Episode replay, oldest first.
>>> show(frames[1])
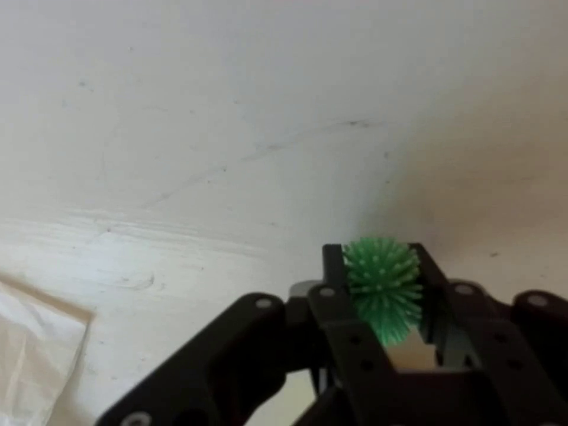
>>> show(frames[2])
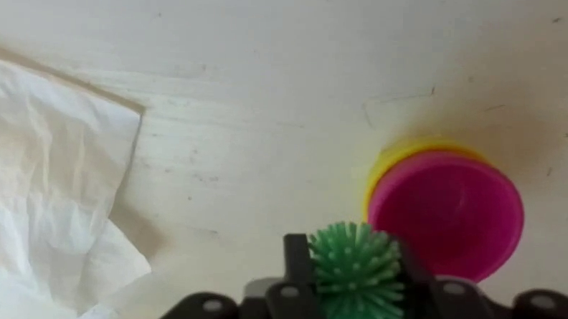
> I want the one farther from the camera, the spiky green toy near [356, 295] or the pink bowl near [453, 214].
the pink bowl
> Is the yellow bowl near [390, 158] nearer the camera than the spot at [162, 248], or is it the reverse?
the yellow bowl near [390, 158]
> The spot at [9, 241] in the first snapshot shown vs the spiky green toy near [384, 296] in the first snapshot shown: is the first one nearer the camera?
no
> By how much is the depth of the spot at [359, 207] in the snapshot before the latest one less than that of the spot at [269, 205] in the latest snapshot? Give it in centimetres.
8.4 cm
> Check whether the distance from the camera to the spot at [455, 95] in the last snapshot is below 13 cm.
no
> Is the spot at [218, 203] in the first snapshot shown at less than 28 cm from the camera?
yes
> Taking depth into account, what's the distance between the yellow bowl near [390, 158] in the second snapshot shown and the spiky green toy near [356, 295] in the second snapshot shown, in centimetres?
9.7 cm
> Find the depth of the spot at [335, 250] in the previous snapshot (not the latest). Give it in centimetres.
15.9 cm
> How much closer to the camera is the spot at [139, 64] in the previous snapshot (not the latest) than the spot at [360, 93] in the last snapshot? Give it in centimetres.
6.6 cm
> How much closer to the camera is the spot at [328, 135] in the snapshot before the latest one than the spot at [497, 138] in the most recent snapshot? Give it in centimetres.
7.2 cm
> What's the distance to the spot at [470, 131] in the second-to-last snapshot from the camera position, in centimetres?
17.4 cm
